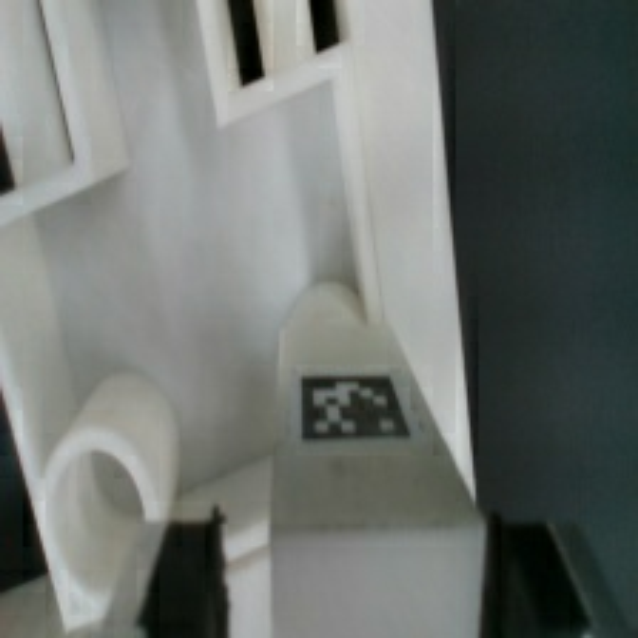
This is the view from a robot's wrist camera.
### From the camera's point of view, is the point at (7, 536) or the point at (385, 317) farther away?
the point at (7, 536)

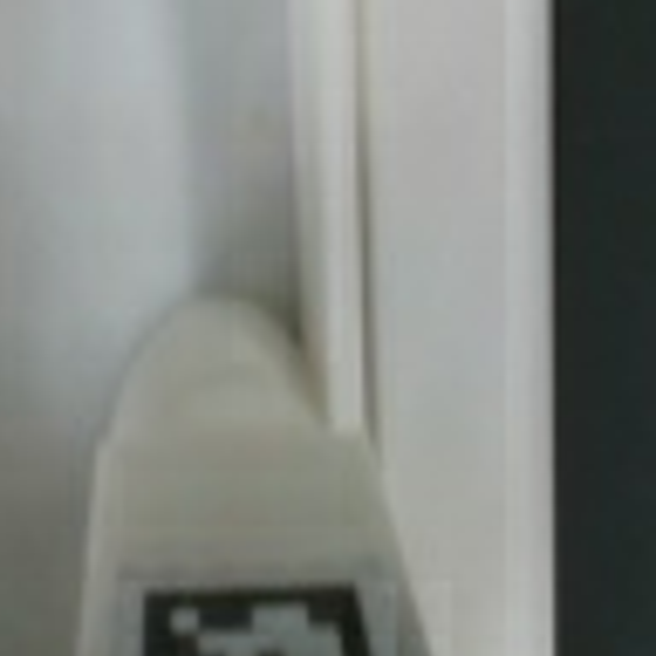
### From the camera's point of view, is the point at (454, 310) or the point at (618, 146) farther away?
the point at (618, 146)

